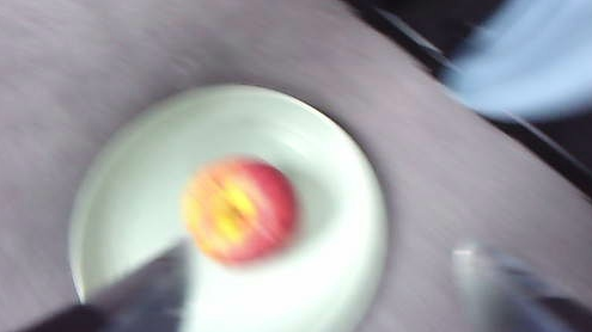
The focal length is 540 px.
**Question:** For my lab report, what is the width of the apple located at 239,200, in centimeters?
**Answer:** 7.2 cm

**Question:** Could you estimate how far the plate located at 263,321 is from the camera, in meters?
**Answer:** 0.352 m

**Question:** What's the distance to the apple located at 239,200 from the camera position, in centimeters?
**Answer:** 32.9 cm

